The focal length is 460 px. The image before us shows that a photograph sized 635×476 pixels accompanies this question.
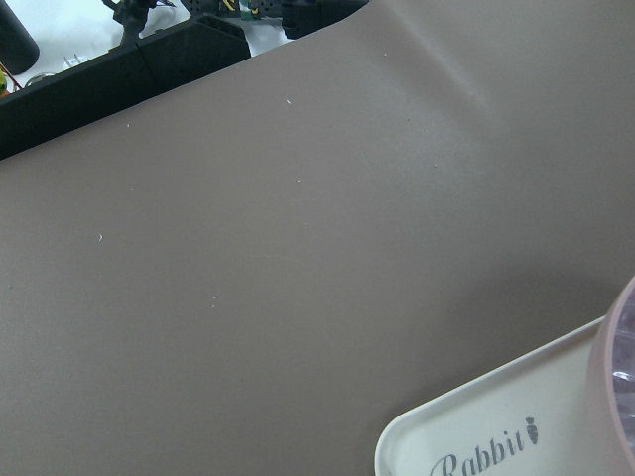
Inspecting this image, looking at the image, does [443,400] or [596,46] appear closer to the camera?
[443,400]

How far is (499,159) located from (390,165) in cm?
9.8

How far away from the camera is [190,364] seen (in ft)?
1.167

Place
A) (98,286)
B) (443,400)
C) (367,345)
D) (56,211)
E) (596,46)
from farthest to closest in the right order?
(596,46), (56,211), (98,286), (367,345), (443,400)

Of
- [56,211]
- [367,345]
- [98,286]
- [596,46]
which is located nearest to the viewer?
[367,345]

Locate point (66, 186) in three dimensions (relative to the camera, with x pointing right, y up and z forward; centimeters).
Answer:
(-23.8, 5.1, 43.7)

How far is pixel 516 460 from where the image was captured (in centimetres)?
31.1

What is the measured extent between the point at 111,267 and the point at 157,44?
8.65 inches

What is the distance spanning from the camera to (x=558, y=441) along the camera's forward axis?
315mm

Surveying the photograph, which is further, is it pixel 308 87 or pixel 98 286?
pixel 308 87

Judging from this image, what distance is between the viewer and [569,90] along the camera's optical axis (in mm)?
448

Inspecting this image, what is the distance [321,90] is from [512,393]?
0.325 meters

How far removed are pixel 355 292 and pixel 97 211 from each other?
247mm

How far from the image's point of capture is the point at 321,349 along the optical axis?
0.354 meters

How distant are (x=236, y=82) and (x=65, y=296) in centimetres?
26.3

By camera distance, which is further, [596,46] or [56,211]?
[596,46]

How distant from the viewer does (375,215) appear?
1.318 ft

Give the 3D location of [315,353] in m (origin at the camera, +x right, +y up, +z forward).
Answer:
(-0.002, -0.086, 0.353)

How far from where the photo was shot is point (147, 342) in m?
0.365

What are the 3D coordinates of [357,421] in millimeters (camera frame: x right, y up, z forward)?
(28, -129, 329)

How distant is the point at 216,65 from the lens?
49.8 centimetres

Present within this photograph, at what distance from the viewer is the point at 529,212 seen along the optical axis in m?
0.393

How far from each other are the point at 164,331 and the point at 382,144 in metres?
0.254
